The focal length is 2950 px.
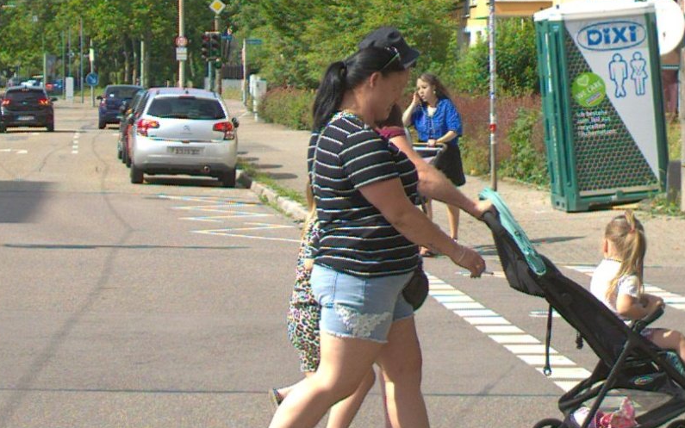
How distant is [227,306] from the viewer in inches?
790

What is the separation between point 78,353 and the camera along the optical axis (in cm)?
1630

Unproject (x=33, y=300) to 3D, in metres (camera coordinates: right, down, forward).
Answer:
(-2.12, 0.59, 20.28)

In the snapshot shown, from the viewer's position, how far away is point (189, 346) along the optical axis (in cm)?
1685

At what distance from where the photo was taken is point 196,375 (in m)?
15.3

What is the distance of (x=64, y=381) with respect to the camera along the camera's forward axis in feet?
48.2

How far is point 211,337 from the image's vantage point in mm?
17438

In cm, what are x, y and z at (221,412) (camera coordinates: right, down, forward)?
(-55, 90, 1350)

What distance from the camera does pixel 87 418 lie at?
514 inches

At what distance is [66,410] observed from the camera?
1346 centimetres

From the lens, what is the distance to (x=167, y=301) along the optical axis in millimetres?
20476

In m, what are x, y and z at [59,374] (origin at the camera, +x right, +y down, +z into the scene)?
(-1.44, 0.81, 15.13)
